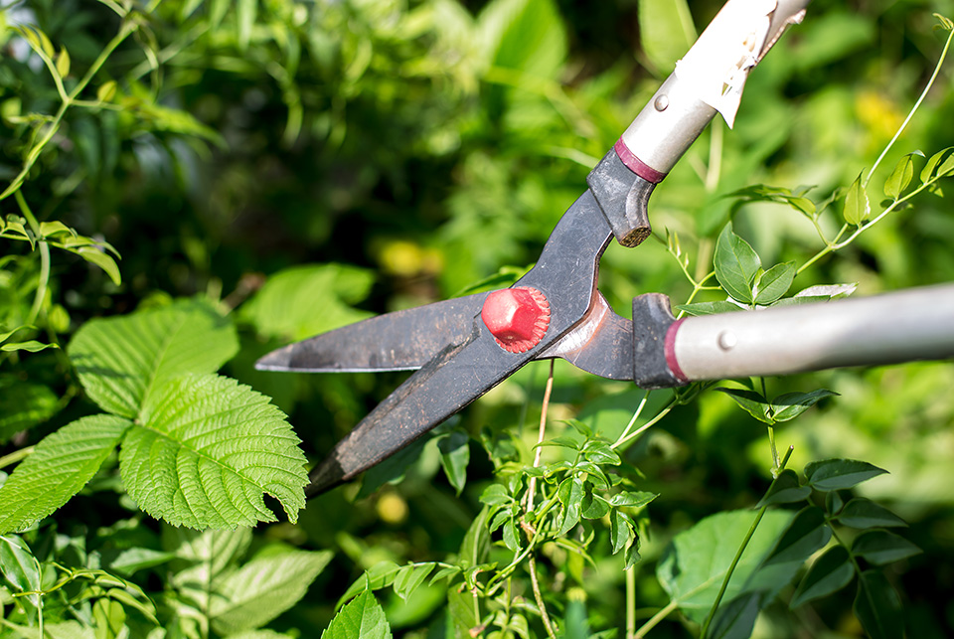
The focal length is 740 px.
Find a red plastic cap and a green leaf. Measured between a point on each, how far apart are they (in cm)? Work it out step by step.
Red plastic cap: pixel (517, 317), depth: about 37.8 cm
Green leaf: pixel (213, 454), depth: about 39.0 cm
Gap in the image plane: about 17.5 cm
Depth gap = 39.0 - 37.8 = 1.2 cm
Straight-line distance = sqrt(gap in the image plane^2 + depth gap^2) = sqrt(17.5^2 + 1.2^2) = 17.5 cm
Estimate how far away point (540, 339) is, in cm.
38.9
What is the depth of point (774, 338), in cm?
30.7
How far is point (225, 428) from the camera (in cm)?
39.9
